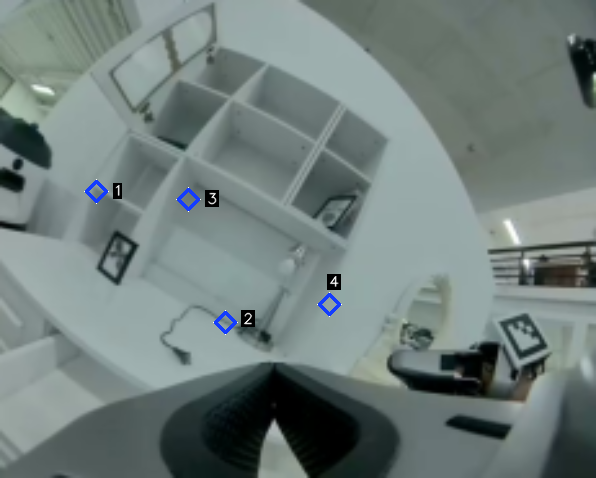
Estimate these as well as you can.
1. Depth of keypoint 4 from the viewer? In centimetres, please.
91.8cm
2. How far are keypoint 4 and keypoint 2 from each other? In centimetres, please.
50.2cm
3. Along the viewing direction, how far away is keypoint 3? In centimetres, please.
79.4cm
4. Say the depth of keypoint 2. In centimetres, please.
75.0cm
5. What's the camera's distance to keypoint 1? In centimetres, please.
49.5cm
